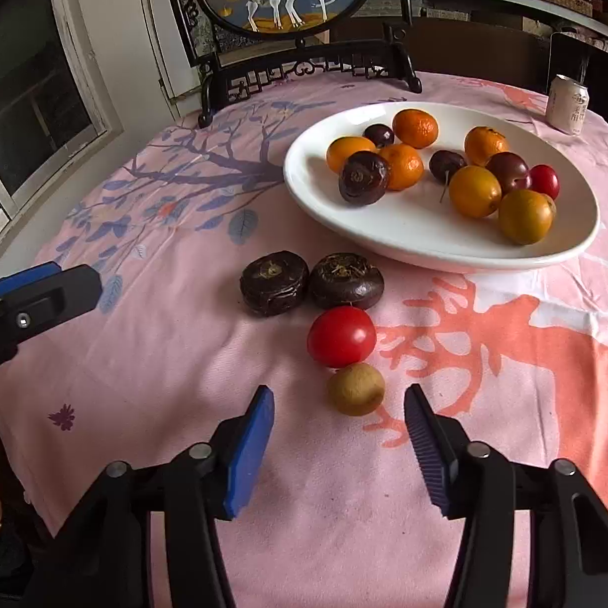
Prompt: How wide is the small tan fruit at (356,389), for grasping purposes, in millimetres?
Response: 25

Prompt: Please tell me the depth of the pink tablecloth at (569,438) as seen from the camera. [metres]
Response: 0.113

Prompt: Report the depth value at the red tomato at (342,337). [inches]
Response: 5.4

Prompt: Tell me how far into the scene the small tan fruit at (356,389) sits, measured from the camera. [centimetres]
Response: 12.6

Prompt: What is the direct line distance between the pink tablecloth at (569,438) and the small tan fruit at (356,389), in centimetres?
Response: 11.3

